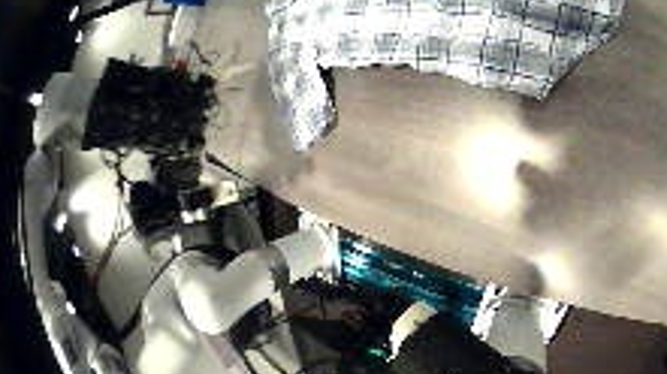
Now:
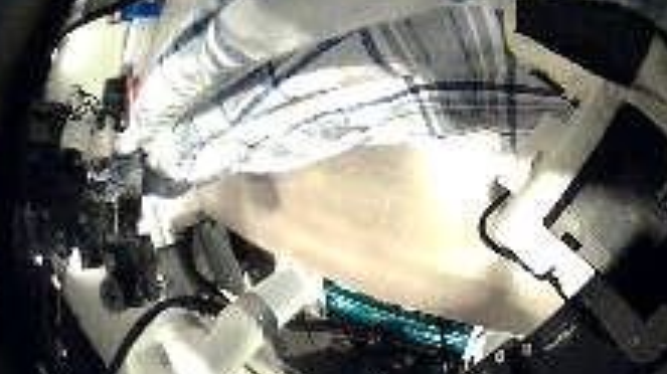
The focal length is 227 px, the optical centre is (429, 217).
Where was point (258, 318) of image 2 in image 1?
[271, 265]
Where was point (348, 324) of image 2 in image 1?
[359, 292]
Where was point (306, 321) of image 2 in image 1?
[318, 285]
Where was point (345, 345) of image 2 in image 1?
[353, 317]
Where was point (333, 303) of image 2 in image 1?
[347, 269]
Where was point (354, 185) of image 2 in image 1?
[373, 129]
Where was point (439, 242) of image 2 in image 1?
[446, 180]
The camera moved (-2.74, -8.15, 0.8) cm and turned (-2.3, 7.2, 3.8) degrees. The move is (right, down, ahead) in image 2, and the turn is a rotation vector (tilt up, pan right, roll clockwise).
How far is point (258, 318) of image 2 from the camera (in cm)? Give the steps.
In image 1: (271, 265)
Lens distortion: too large to triangulate
Estimated depth ~ 32.0 cm
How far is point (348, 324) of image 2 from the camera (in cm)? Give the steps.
In image 1: (359, 292)
Lens distortion: too large to triangulate
Estimated depth ~ 49.5 cm
